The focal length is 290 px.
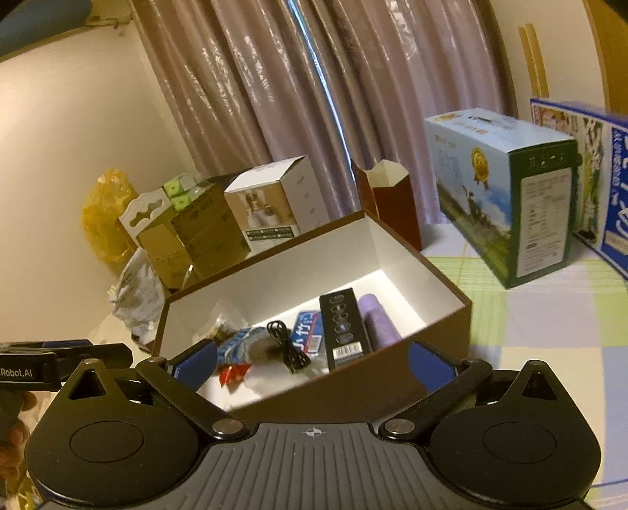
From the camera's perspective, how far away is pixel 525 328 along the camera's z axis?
0.957 ft

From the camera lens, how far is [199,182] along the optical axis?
4.240 ft

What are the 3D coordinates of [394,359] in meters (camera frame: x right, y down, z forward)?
(0.067, 0.072, 0.229)

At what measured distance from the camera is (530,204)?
0.273m

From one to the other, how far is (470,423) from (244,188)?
1.675ft

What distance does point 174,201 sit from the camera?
1324 mm

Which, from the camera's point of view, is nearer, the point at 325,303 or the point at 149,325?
the point at 325,303

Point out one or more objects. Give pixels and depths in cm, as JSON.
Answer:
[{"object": "checked-cloth worktop", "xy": [550, 314], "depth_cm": 28.7}]

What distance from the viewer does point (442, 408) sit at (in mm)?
63

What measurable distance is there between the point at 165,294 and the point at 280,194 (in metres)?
0.846

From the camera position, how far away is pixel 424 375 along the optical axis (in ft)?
0.360

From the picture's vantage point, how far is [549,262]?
1.049 feet

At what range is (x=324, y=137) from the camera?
1.312 meters

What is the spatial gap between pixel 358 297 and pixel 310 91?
1.152 m

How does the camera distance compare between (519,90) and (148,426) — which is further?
(519,90)

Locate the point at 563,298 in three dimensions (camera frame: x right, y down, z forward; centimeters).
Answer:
(34.1, 3.7, 29.3)

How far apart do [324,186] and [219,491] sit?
4.942ft
